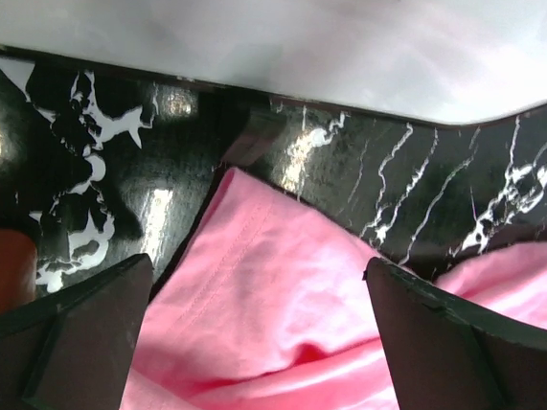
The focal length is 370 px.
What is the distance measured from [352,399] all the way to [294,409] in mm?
43

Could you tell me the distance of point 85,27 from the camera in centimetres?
9.0

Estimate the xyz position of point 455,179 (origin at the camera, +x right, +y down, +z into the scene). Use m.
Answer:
(0.109, -0.015, 0.225)

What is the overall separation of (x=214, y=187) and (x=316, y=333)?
9.7 centimetres

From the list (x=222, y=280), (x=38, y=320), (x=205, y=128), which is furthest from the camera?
(x=222, y=280)

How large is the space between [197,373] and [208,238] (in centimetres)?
7.3

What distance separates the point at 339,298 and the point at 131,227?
10.9 cm

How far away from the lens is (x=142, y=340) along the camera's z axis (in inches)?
6.84

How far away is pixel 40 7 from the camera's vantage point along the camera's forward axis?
84 mm

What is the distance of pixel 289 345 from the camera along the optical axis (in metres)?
0.19

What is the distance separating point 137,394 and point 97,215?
0.09m

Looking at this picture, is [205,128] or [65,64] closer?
[65,64]

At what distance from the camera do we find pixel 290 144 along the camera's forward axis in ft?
0.55

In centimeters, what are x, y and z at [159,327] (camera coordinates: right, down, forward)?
(-5.4, 5.8, 17.3)

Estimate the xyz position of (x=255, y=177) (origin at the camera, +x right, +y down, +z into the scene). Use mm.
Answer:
(-8, -12, 166)

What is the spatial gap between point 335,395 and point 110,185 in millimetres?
173

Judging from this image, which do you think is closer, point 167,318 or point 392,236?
point 167,318

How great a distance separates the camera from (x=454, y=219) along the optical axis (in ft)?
0.80

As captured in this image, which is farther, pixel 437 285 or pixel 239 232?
pixel 437 285

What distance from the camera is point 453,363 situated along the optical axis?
8.4cm

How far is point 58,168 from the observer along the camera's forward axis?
13.1 centimetres

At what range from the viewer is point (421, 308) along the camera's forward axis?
102 millimetres

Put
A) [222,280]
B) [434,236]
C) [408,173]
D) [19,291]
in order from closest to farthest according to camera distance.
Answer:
[19,291] → [222,280] → [408,173] → [434,236]
